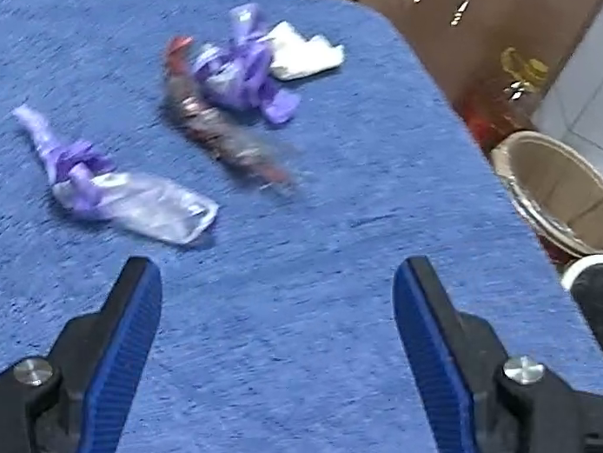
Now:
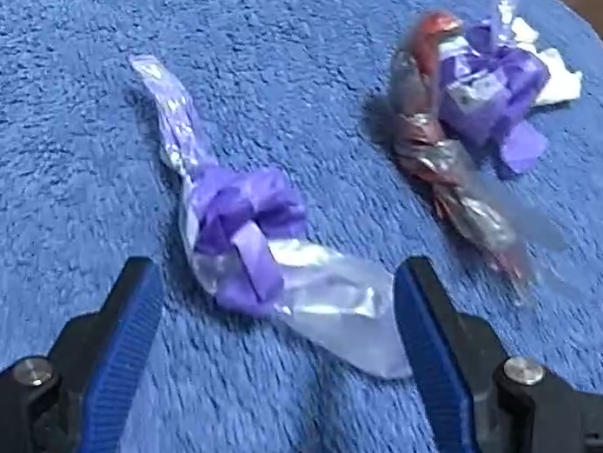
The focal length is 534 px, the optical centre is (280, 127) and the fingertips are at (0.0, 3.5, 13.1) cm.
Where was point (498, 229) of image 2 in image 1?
[247, 151]
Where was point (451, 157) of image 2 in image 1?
[210, 119]
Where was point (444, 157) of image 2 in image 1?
[205, 120]
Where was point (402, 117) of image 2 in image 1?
[175, 105]
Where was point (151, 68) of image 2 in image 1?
[26, 112]
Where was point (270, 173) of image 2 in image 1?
[86, 141]
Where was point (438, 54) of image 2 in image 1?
[192, 61]
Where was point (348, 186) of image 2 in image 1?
[153, 152]
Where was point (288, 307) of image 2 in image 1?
[109, 208]
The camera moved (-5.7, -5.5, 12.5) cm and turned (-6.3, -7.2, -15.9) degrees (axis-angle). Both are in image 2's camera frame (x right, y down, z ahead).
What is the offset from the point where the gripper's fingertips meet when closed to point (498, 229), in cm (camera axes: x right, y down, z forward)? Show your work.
In image 1: (247, 151)
Lens distortion: too large to triangulate
Depth by eye ≈ 17.5 cm
Right of the camera ≈ 7.7 cm
Down from the camera ≈ 3.6 cm
From the fingertips = (right, down, depth) - fingertips = (7.7, 3.6, 17.5) - (0.0, 3.5, 13.1) = (7.7, 0.1, 4.4) cm
If I closed now, would that point be between the fingertips? no
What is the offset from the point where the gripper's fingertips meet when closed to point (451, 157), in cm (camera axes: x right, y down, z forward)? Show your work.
In image 1: (210, 119)
Lens distortion: small
Without the rotation = (210, 119) rotated by (6.3, 7.2, 15.9) degrees = (289, 51)
Shift in x = 289 - 451 = -162 px
Pixels from centre = 289 - 280 = 9 px
Depth = (focal length * move right - pixels from centre * move ahead) / shift = (534 * (-5.7) - 9 * 12.5) / (-162) = (-3043.8 - 112.5) / (-162) = -3156.3 / (-162) = 19.5 cm
Right of the camera ≈ 6.5 cm
Down from the camera ≈ 1.2 cm
From the fingertips = (right, down, depth) - fingertips = (6.5, 1.2, 19.5) - (0.0, 3.5, 13.1) = (6.5, -2.3, 6.4) cm
If I closed now, would that point be between the fingertips? no
